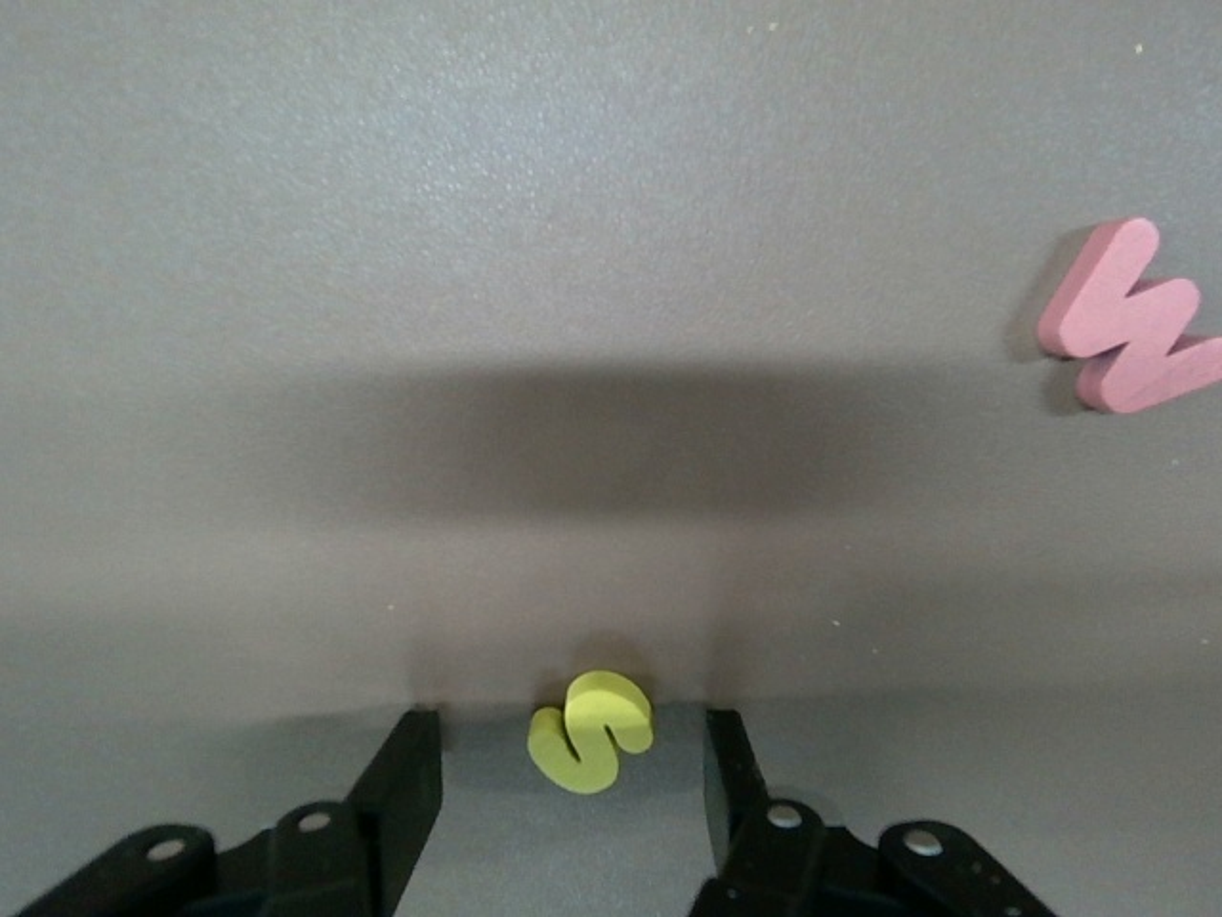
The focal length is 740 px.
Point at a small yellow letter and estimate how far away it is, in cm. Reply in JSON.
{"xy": [608, 715], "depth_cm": 14.8}
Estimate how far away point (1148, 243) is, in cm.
12.9
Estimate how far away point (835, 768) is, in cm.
16.0
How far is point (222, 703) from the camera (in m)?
0.153
